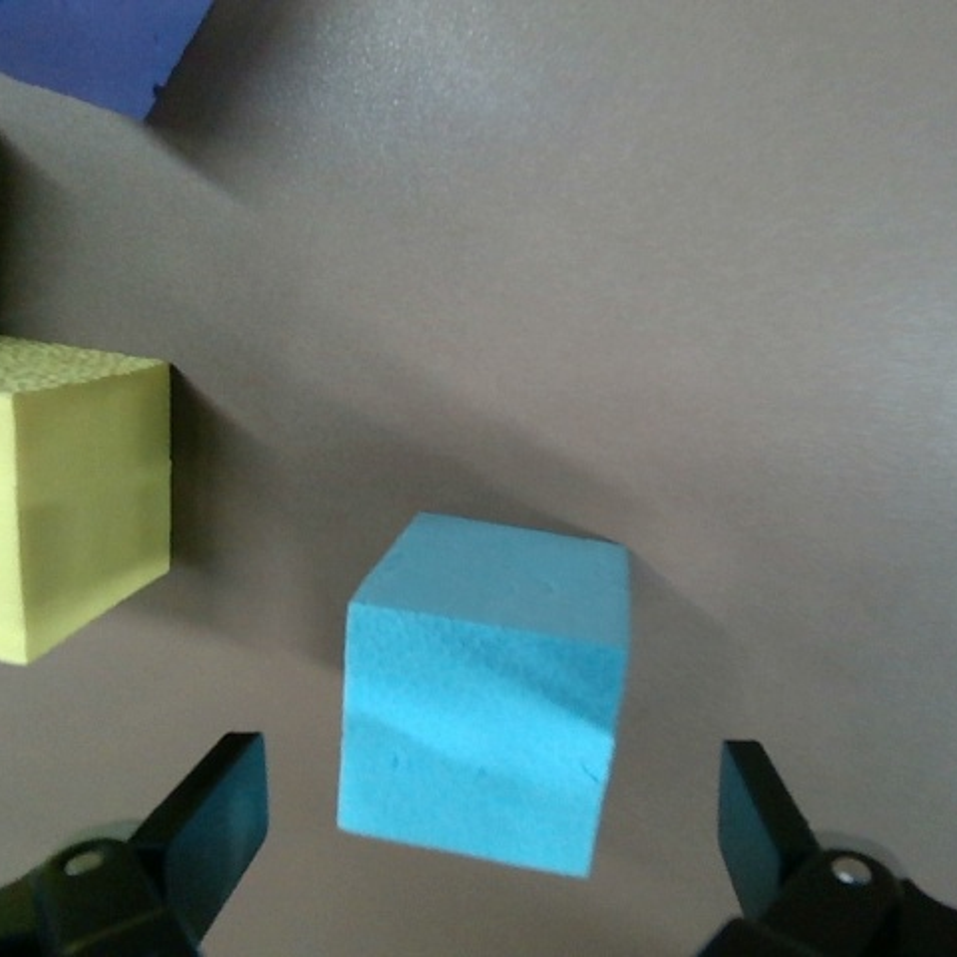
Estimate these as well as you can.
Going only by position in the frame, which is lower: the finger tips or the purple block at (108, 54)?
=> The finger tips
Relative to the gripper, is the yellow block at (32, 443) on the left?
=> Yep
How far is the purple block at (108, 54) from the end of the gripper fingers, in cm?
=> 18.1 centimetres
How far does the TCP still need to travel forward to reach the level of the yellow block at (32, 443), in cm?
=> 0.8 centimetres
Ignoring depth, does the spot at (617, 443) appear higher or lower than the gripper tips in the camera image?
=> Higher
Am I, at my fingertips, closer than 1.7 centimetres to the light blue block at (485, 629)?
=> Nope
